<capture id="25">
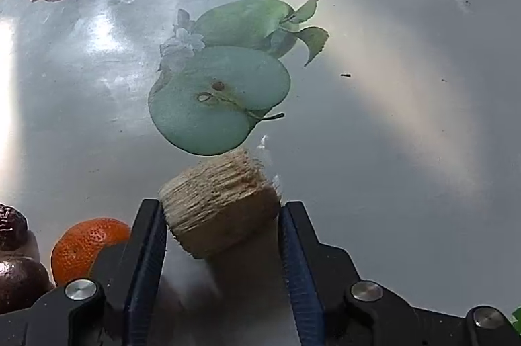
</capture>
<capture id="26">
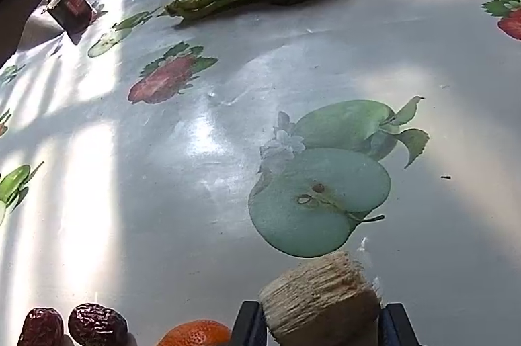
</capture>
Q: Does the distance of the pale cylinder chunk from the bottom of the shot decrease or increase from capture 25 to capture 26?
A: decrease
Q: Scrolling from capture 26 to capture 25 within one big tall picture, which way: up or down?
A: down
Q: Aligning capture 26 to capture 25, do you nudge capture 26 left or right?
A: left
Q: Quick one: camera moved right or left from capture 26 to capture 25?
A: right
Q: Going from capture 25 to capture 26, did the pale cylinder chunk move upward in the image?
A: no
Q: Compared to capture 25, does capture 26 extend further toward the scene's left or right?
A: left
